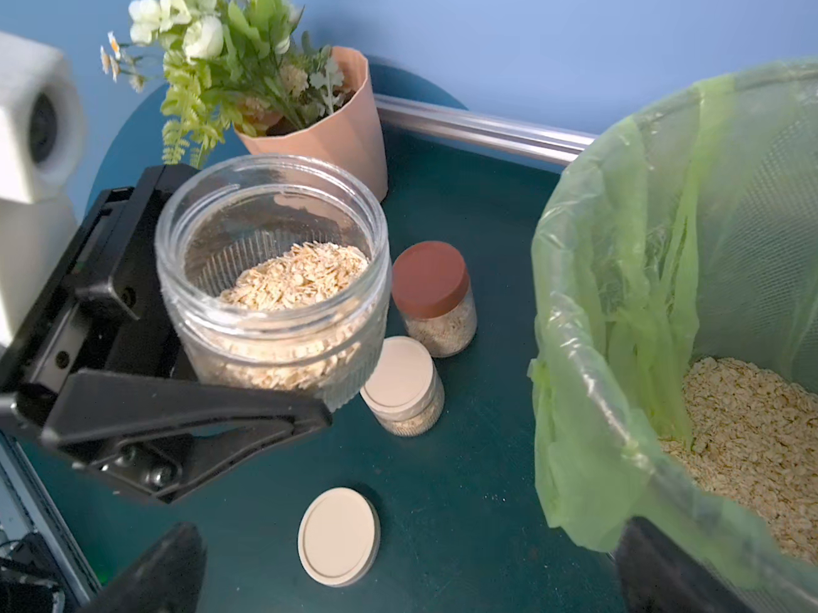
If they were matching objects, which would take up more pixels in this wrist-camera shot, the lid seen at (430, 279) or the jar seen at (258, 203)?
the jar

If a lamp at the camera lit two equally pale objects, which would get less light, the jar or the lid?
the lid

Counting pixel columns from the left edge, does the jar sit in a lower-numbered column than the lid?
yes

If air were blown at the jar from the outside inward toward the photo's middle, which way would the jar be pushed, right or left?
right

